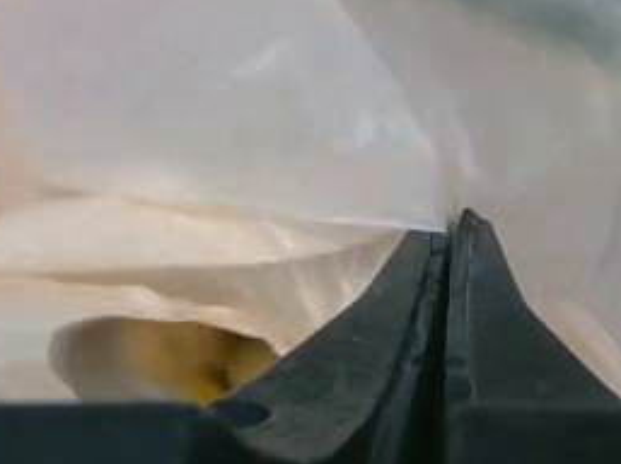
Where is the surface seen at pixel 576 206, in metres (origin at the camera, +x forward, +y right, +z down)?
(0.334, 0.095, -0.009)

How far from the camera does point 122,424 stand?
0.037m

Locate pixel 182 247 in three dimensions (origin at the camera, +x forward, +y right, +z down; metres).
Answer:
(0.262, -0.032, 0.003)

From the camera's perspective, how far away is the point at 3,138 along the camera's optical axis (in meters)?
0.300

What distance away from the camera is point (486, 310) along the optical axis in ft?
0.337

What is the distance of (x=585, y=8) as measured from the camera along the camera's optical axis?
0.338 metres

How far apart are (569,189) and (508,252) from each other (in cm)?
3.2

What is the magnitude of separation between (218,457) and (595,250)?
312 mm

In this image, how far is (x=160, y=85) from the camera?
0.944ft

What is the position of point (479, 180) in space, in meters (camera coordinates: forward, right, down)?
(0.337, 0.061, -0.019)

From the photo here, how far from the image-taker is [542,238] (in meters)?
0.334

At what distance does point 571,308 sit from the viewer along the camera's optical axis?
0.329 m

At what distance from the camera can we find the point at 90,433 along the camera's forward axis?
37mm

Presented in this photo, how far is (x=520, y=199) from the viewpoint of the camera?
0.335 meters

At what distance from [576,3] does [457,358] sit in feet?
0.917

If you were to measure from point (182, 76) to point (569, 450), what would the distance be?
0.264 metres
